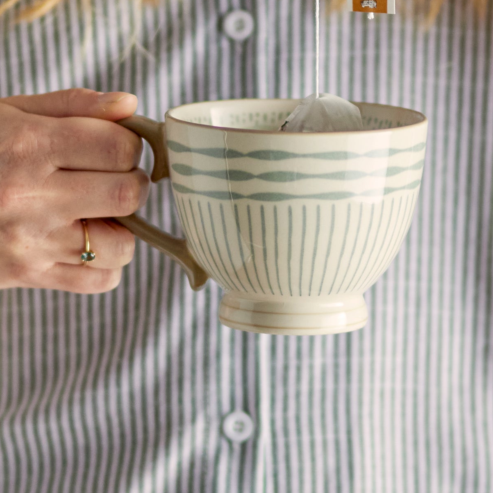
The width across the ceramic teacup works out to 109 millimeters.
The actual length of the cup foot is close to 64 millimeters.
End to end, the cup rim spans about 113 millimeters.
